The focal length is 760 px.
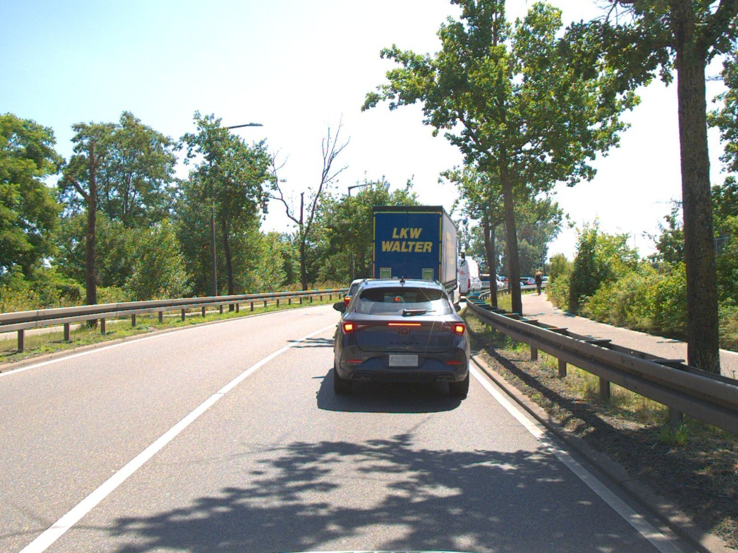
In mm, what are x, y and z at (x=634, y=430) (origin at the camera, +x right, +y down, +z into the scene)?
(2335, 1291, 6741)

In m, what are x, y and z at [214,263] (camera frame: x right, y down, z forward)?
(-7.81, -0.63, 38.13)

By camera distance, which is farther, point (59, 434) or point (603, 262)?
point (603, 262)

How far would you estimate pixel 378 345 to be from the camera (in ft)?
28.8

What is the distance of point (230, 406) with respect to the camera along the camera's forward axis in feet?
28.8

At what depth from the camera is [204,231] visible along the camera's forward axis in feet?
146

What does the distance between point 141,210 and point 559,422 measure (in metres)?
52.6

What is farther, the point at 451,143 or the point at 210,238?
the point at 210,238

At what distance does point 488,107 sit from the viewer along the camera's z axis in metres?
18.1

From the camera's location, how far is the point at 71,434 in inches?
284

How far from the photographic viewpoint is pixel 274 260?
53115 mm

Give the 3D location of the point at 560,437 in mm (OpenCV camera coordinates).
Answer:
(1797, 1440, 7163)

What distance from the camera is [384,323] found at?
889 cm

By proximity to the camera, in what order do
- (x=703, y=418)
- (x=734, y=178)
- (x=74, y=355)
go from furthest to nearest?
(x=734, y=178) > (x=74, y=355) > (x=703, y=418)

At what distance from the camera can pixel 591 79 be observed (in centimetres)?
795

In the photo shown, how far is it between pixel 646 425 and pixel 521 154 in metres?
12.8

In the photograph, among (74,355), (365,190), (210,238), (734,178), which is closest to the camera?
(74,355)

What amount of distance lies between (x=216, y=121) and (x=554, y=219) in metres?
14.3

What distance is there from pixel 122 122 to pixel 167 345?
43350mm

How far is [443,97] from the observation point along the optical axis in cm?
1767

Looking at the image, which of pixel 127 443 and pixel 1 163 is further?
pixel 1 163

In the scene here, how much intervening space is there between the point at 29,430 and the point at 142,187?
176 feet

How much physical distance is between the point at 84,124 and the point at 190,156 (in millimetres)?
28362
